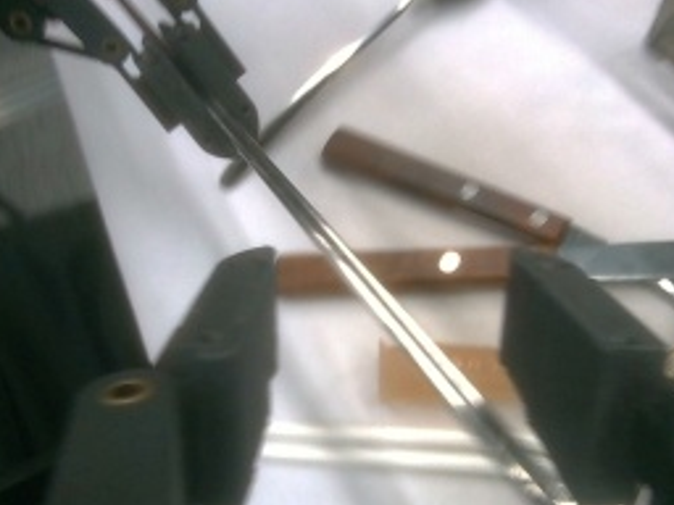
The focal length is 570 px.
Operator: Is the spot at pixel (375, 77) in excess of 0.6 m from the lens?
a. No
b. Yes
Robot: a
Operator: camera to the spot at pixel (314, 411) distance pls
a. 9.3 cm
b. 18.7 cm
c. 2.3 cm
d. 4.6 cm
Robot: b
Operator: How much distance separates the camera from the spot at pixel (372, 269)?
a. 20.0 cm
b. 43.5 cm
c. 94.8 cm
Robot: a
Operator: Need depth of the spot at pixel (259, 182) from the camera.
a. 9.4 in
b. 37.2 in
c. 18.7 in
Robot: a
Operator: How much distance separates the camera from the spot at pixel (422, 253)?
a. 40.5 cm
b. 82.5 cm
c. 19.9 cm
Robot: c
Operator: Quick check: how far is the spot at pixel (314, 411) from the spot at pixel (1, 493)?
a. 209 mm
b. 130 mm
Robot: b
